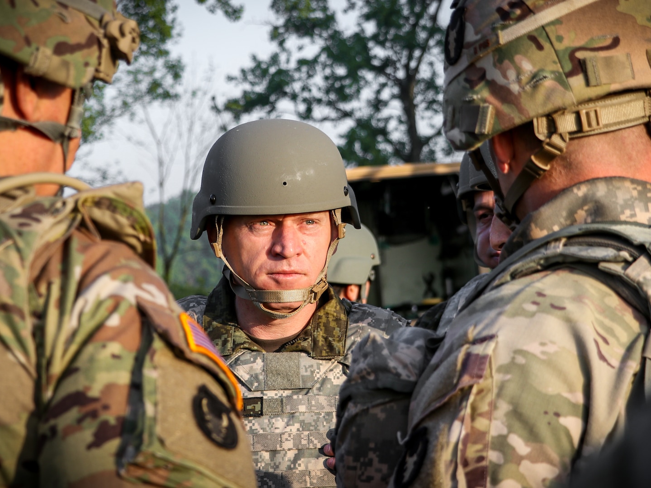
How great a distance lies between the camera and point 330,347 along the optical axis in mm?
3783

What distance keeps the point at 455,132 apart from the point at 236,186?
1644 millimetres

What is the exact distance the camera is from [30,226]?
1.58 meters

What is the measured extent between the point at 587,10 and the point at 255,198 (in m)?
2.00

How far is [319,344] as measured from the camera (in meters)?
3.80

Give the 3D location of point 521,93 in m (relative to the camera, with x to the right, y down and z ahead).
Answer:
(0.62, -0.48, 2.29)

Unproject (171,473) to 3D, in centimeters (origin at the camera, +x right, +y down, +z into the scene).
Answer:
(-32, 47, 151)

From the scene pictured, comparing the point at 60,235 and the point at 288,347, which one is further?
the point at 288,347

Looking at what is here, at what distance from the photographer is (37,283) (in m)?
1.59

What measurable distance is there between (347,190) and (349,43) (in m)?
19.4

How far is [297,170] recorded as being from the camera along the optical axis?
3.90 meters

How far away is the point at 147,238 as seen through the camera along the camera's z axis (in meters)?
1.82

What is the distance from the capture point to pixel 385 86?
22943 millimetres

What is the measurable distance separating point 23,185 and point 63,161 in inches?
9.5

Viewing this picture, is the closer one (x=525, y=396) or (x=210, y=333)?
(x=525, y=396)

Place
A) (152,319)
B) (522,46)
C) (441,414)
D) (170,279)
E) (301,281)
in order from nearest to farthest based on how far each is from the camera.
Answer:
(152,319) → (441,414) → (522,46) → (301,281) → (170,279)

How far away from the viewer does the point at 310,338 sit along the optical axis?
12.6 feet

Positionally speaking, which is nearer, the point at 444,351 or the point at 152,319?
the point at 152,319

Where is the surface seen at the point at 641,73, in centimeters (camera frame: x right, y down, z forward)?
(99, -53, 225)

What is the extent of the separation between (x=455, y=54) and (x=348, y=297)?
11.2ft

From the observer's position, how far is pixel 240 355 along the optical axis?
375 cm

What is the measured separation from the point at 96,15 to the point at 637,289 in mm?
1580

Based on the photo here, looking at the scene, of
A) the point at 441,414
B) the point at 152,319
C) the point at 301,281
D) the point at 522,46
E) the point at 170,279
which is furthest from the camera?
the point at 170,279
